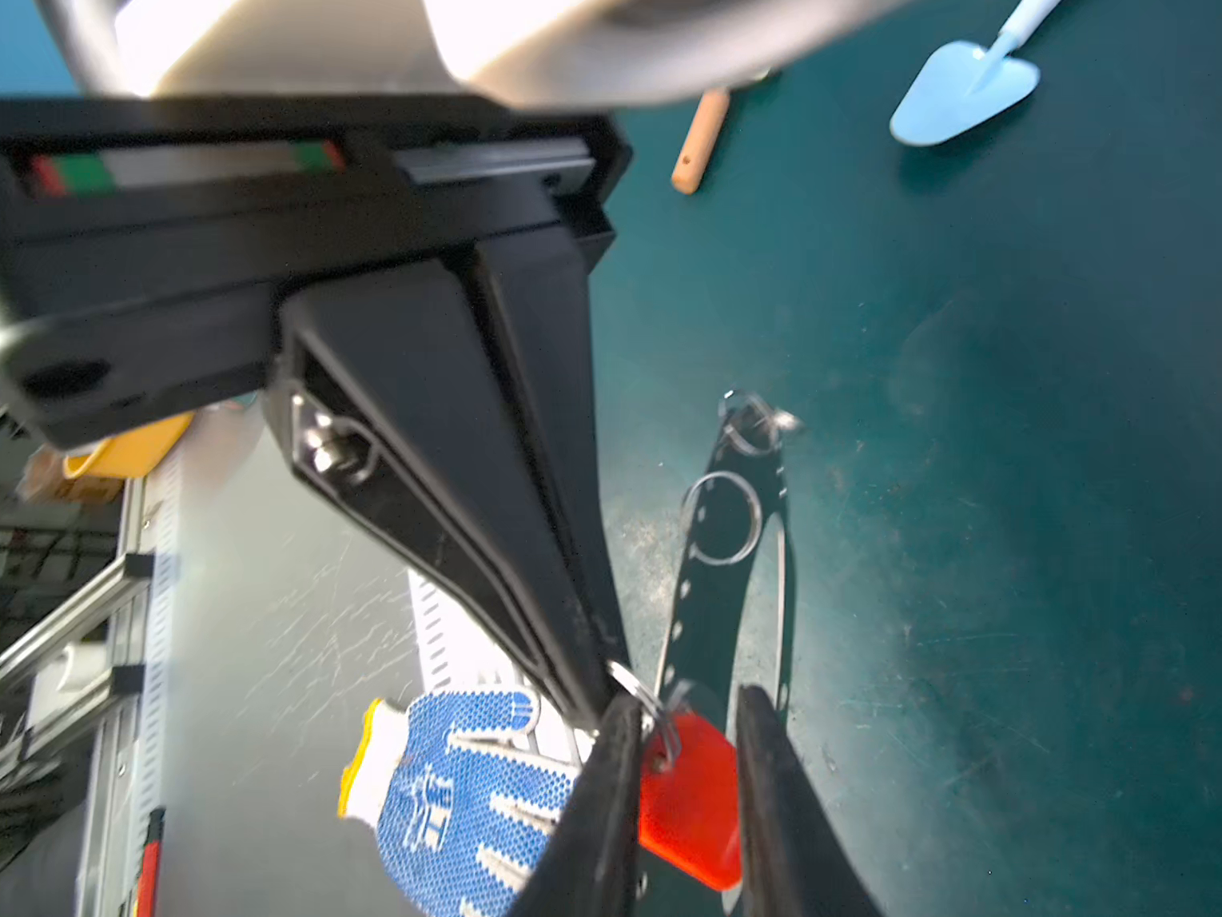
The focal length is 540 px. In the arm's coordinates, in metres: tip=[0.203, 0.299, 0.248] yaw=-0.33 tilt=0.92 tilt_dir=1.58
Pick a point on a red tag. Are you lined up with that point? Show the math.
Red tag: pixel (691, 835)
Going straight down, the gripper lands at: (851, 657)
Gap right in the image ≈ -0.002 m
Gap up in the image ≈ -0.020 m
Image right, in the arm's axes = (cos(yaw), sin(yaw)) = (cos(-0.33), sin(-0.33)) = (0.946, -0.324)
Image up, in the arm's axes = (-sin(yaw), cos(yaw)) = (0.324, 0.946)
Move = gap right * image right + gap up * image up = -0.002 * (0.946, -0.324) + (-0.020) * (0.324, 0.946) = (-0.008, -0.018) m
Goal = tip + move = (0.203, 0.299) + (-0.008, -0.018) = (0.195, 0.281) m
Length of the move = sqrt((-0.008)^2 + (-0.018)^2) = 0.01970 m
Lined up (within 0.02 m)? 0.01970 < 0.02, so yes
